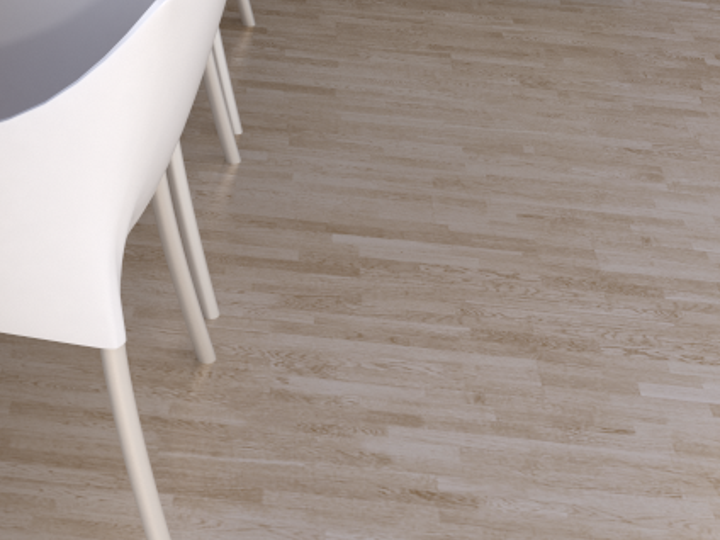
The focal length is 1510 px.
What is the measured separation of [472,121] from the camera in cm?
299

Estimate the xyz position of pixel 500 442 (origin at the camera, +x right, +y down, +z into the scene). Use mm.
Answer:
(198, 245, 2197)

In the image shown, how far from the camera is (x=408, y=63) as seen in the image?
317cm

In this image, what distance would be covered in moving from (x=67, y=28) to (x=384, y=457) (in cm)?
74

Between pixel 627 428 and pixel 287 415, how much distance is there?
499 mm

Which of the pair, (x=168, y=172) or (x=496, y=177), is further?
(x=496, y=177)

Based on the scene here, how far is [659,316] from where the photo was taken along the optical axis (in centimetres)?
251

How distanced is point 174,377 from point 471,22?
146cm

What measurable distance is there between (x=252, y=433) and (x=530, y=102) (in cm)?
122

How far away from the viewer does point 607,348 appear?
7.93 feet

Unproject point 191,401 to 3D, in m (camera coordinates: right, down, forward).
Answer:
(-0.24, 0.19, 2.18)

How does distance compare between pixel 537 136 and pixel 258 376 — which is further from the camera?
pixel 537 136

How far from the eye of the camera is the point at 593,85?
319 cm

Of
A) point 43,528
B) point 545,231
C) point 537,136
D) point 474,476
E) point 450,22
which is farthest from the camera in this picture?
point 450,22

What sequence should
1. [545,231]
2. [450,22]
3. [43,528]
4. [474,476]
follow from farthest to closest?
[450,22] > [545,231] > [474,476] > [43,528]

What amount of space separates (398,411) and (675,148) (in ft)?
3.46

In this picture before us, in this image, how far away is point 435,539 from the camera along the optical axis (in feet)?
6.61

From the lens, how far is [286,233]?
8.44 feet

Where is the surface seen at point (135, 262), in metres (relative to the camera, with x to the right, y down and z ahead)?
(-0.37, -0.01, 2.45)

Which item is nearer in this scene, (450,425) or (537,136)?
(450,425)

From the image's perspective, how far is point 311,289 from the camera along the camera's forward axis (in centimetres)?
245

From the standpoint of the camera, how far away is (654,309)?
2.52 metres

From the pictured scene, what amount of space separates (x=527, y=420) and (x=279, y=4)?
143 centimetres
